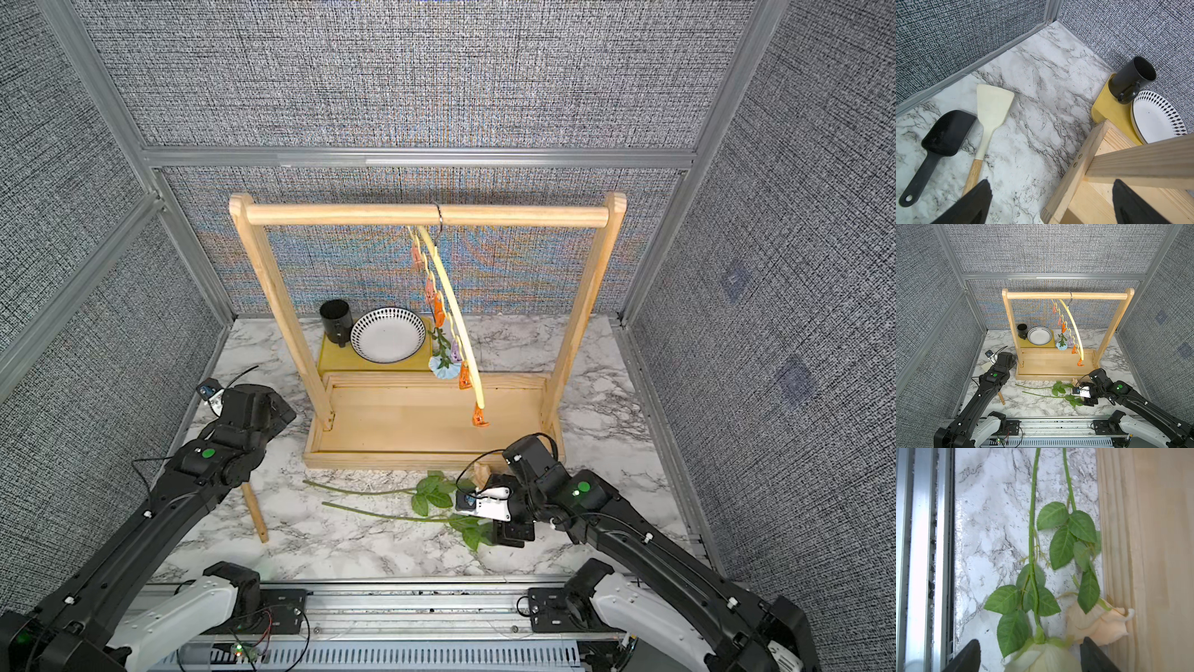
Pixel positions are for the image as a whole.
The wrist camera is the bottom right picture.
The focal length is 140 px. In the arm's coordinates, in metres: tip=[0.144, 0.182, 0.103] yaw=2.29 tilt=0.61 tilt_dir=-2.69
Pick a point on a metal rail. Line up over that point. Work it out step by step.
Metal rail: at (920, 556)
Where the gripper would land: (1018, 620)
Error right in the picture: about -0.125 m
Error up in the picture: about 0.074 m
Picture right, in the arm's axes = (cos(yaw), sin(yaw)) = (cos(2.29), sin(2.29)) = (-0.659, 0.752)
Picture up, in the arm's axes = (-sin(yaw), cos(yaw)) = (-0.752, -0.659)
Move = error right * picture right + error up * picture up = -0.125 * (-0.659, 0.752) + 0.074 * (-0.752, -0.659) = (0.027, -0.143) m
Goal = tip + move = (0.144, 0.182) + (0.027, -0.143) = (0.171, 0.039) m
Distance to move = sqrt(0.027^2 + (-0.143)^2) = 0.146 m
Lined up before the move (within 0.02 m)? 0.146 >= 0.02, so no
